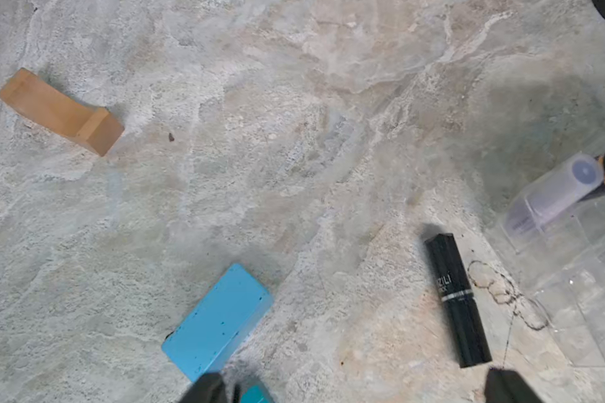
**A person stands opposite the camera, facing it. Is 'reach right from the blue block at 219,325' the right advice for getting the lilac lipstick? Answer in JSON.**
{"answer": "no"}

**If a vertical line is drawn on the image halfway between the wooden block at 61,110 and the lilac lipstick, is the wooden block at 61,110 to its left or right? Answer in JSON.**
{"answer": "left"}

**Pick the item nearer the photo's left edge: the wooden block at 61,110 or the blue block at 219,325? Answer in JSON.**
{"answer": "the wooden block"}

